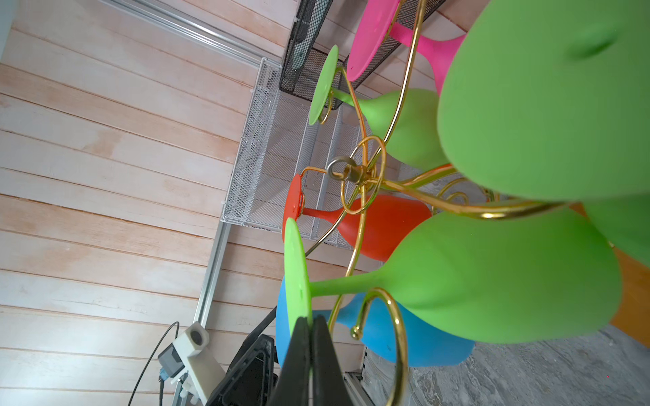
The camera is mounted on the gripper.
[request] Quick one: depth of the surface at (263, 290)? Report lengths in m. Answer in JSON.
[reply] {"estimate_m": 0.61}
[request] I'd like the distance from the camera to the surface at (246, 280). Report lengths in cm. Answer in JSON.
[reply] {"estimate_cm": 60}
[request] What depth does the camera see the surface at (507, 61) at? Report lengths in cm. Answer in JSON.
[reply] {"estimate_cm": 6}
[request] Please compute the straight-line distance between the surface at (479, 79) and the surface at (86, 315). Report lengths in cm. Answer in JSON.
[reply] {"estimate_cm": 75}
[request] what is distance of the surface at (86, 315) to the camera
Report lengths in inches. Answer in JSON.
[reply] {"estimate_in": 20}
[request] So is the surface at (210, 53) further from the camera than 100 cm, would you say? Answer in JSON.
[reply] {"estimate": false}
